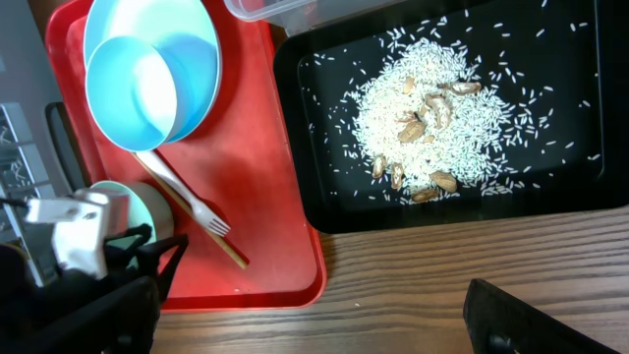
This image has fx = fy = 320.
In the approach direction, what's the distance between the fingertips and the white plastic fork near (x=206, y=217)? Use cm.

~25.9 cm

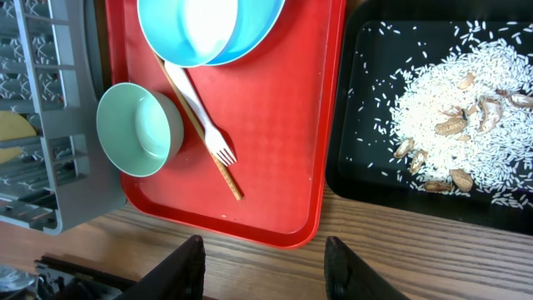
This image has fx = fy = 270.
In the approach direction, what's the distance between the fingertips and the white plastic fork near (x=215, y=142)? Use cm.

~24.5 cm

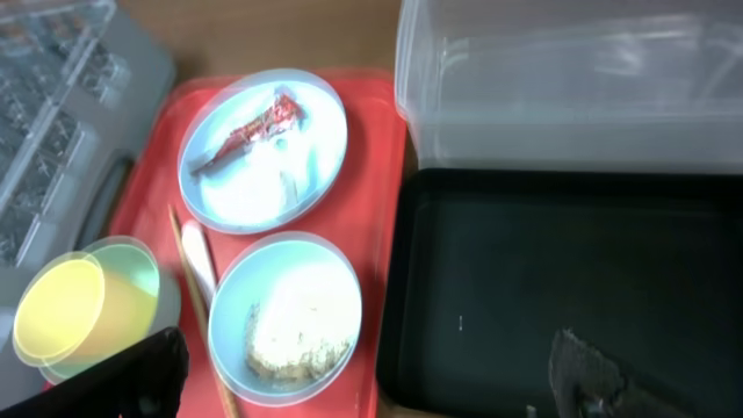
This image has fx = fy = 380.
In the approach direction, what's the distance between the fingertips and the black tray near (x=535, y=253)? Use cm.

~18.6 cm

